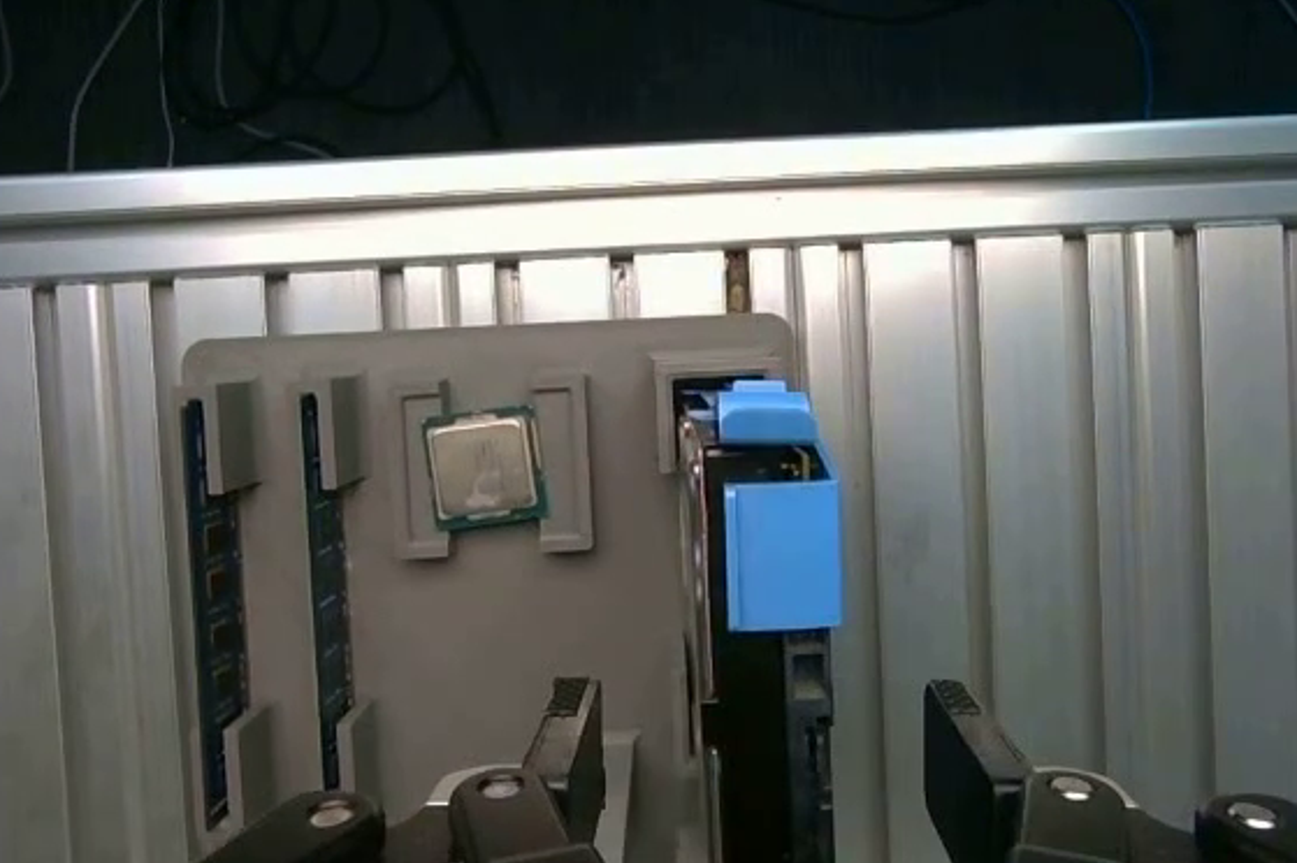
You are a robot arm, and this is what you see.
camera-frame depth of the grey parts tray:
31 cm
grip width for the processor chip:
4 cm
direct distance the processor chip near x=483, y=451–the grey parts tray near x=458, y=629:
6 cm
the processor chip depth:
30 cm
